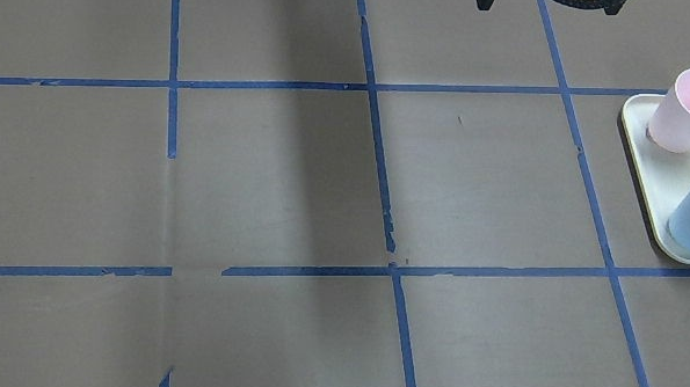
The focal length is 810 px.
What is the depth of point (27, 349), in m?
0.803
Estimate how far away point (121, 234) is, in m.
0.869
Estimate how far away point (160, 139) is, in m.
0.936
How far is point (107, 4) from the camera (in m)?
1.028
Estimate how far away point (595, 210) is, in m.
0.908
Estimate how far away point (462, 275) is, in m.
0.866
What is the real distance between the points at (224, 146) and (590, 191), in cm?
42.3
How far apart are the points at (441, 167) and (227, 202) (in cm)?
25.3
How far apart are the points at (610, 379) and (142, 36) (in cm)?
64.7
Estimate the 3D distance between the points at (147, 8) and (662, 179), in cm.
65.0
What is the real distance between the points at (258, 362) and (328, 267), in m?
0.129
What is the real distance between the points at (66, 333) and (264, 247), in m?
0.224
